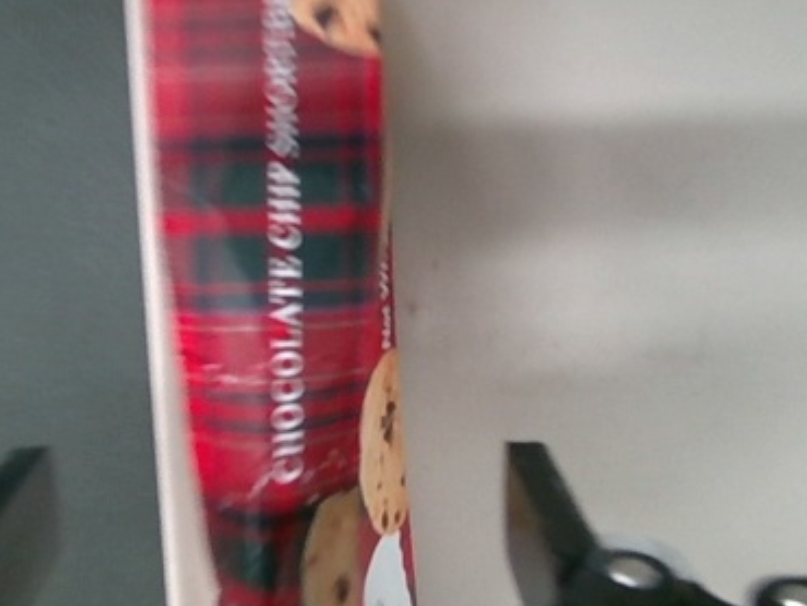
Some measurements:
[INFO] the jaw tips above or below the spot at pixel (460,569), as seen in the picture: above
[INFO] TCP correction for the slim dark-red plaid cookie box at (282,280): 0 cm right, 4 cm up
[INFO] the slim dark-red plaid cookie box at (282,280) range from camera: 14 cm
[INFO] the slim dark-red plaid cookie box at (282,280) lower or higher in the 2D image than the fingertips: higher
